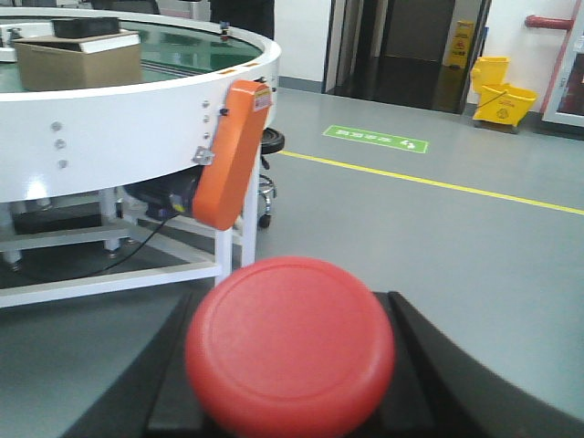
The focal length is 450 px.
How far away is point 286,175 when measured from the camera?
2.70 meters

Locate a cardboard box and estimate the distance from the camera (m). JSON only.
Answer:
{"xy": [77, 56], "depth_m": 1.035}

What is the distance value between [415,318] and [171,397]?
5.6cm

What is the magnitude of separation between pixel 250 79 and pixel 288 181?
1271 millimetres

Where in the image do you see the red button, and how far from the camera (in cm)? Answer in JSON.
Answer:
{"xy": [291, 357], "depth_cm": 7.7}

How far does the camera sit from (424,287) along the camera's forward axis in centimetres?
181.2

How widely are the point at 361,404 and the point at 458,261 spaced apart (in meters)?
2.06

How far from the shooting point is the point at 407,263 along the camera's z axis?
1.95m

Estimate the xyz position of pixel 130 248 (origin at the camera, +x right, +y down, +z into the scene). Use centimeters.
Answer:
(-66.3, 18.1, 188.3)

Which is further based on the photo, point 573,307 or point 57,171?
point 573,307

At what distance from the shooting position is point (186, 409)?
0.257 feet

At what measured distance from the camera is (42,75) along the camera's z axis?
3.565 ft

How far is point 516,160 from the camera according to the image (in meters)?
3.19

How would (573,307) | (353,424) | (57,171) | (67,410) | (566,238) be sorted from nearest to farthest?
(353,424) < (57,171) < (67,410) < (573,307) < (566,238)

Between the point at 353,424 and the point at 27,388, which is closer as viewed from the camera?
the point at 353,424

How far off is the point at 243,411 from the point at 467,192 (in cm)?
276.7

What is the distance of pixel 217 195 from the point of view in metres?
1.26

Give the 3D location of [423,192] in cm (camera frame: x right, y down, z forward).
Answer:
(76.3, -6.9, 259.9)

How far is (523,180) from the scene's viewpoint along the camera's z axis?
2862 mm
